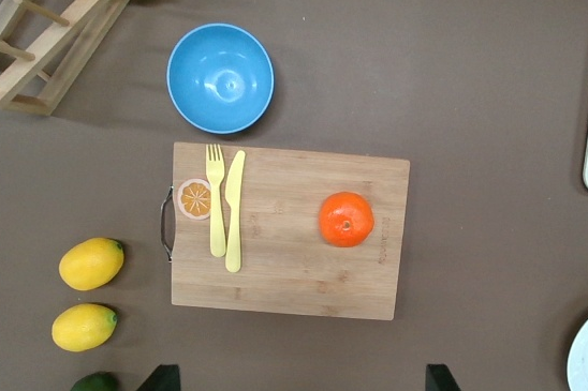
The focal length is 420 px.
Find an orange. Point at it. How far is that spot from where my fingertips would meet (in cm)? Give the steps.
Where the fingertips would meet: at (304, 373), depth ≈ 16.4 cm
Orange: at (344, 217), depth ≈ 53.6 cm
Ahead = object depth - fingertip depth = 53.6 - 16.4 = 37.2 cm
Right of the fingertips ≈ 2.9 cm
Down from the fingertips ≈ -6.0 cm
Straight-line distance = √(ahead² + right² + down²) = √(37.2² + 2.9² + (-6.0)²) = 37.8 cm
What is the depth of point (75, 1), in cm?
50.3
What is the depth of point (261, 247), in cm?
59.8
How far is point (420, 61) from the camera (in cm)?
57.4
